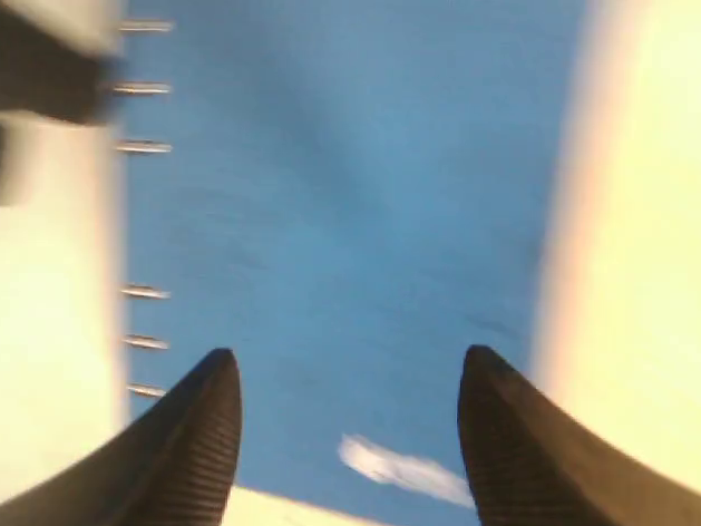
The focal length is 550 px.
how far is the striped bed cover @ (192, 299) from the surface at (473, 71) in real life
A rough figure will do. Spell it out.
No striped bed cover in this image
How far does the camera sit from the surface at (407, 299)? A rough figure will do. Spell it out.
Seventeen centimetres
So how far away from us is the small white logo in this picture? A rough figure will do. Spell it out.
Nineteen centimetres
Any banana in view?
No
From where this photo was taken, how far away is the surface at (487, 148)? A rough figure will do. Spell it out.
Fifteen centimetres
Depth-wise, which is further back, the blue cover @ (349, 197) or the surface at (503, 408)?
The blue cover @ (349, 197)
